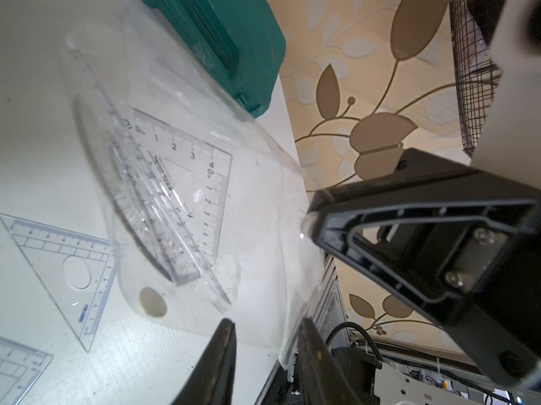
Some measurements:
### Need depth of the point at (408, 16) from the camera.
about 42.6 cm

### Of the point at (486, 138) and the point at (77, 329), which has the smaller depth?
the point at (486, 138)

### How far back from the lens is the point at (228, 364)?
about 8.0 cm

### Distance from camera to the point at (119, 203) minus distance to the point at (342, 226): what is it?
about 12.2 cm

